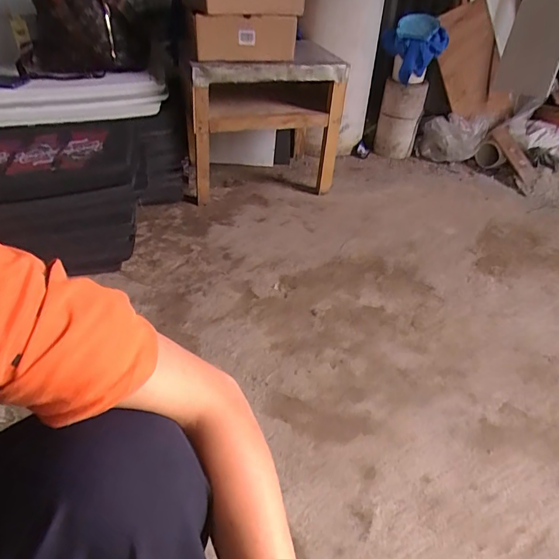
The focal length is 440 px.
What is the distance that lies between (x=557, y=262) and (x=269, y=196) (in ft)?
2.733

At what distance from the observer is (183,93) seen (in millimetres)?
1319

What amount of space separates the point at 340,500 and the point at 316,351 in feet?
0.936

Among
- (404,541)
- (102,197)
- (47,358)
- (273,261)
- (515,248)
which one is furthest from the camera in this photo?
(515,248)

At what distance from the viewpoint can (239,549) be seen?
0.870 ft

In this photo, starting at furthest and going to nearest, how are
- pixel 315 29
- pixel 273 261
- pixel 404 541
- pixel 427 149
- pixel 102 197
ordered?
pixel 427 149 → pixel 315 29 → pixel 273 261 → pixel 102 197 → pixel 404 541

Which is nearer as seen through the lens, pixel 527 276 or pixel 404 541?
pixel 404 541

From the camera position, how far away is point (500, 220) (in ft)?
4.252

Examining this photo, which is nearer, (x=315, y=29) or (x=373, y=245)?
(x=373, y=245)

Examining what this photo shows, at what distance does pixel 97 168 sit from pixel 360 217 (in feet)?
2.252

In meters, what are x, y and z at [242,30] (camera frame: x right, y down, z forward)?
(-0.094, -0.639, 1.116)

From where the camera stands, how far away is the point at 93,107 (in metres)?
1.145

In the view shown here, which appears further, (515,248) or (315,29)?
(315,29)

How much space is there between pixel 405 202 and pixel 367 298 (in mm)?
456

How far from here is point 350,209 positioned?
1.263 meters

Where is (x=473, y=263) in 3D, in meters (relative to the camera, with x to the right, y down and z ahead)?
(0.503, -0.042, 1.126)

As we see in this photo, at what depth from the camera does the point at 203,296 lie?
987mm

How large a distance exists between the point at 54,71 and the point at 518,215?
1409 mm

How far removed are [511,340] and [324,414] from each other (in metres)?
0.442

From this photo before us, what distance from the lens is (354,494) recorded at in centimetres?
63.6

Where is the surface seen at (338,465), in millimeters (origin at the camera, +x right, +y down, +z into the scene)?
(91, 289, 676)

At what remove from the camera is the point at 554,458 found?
0.700 meters

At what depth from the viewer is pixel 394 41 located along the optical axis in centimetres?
163.8
